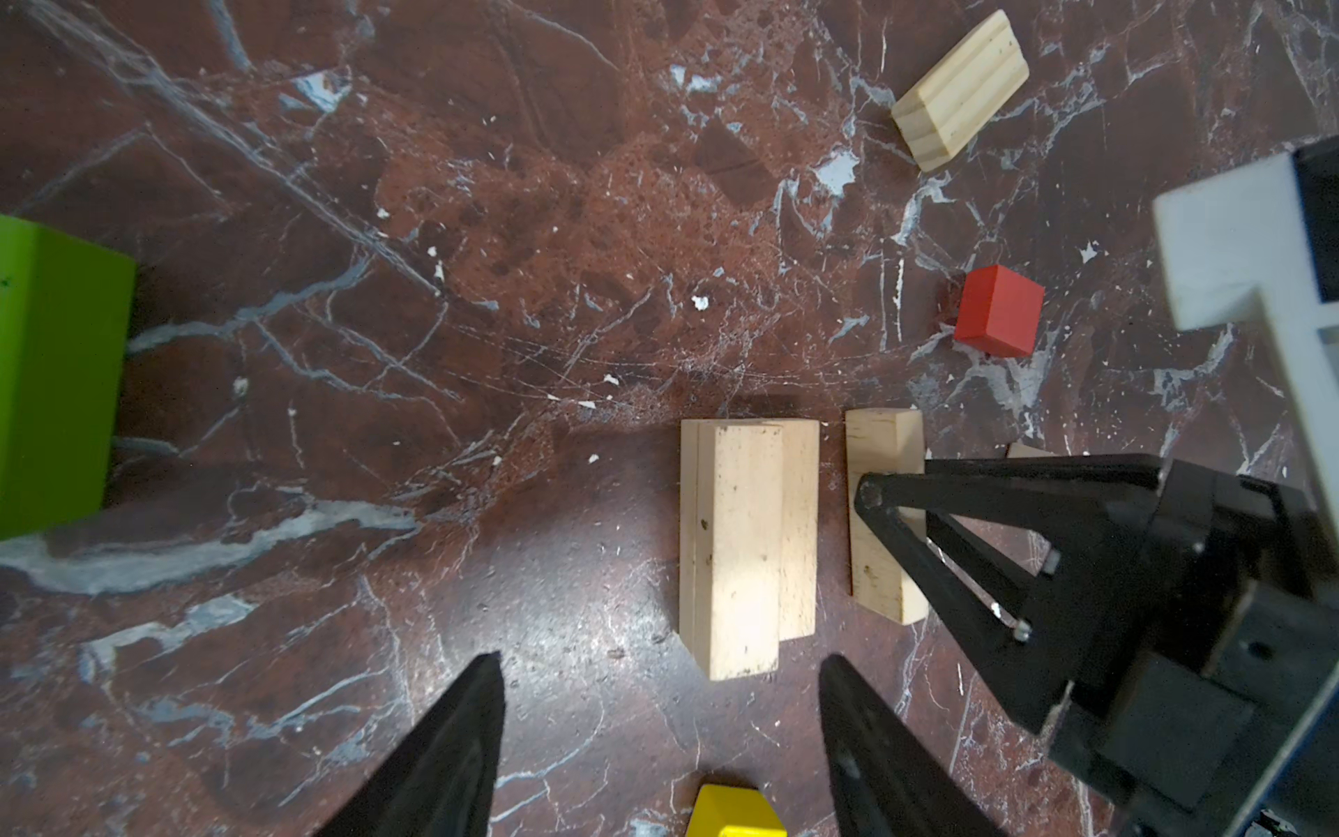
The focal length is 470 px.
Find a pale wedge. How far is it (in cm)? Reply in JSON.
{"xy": [959, 91], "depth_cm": 18.9}
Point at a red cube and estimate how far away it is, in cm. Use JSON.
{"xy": [999, 311], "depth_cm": 20.0}
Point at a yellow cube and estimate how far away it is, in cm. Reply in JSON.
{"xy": [736, 811], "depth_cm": 17.1}
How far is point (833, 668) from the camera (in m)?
0.09
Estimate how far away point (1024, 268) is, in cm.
22.6
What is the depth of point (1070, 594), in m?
0.12
